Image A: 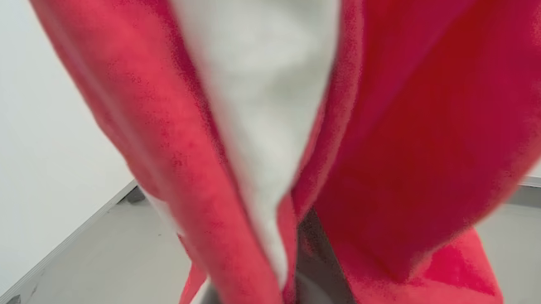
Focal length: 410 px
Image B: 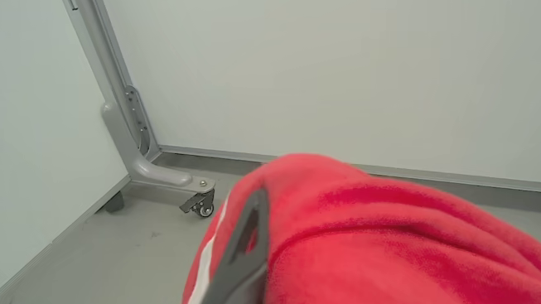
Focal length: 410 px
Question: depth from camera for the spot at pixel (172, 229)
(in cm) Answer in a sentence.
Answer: The spot at pixel (172, 229) sits about 84.5 cm away.

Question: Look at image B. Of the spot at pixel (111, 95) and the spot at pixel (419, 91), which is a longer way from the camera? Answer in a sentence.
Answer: The spot at pixel (111, 95) is further.

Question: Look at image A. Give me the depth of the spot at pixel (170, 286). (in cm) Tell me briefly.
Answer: Depth: 71.5 cm.

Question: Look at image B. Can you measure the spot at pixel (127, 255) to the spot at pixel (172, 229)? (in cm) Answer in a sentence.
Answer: I'd say 10.3 cm.

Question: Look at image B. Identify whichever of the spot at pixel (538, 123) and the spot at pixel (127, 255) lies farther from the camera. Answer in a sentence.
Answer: The spot at pixel (127, 255), it's more distant.

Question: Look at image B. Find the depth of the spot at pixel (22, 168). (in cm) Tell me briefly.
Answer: About 67.6 cm.

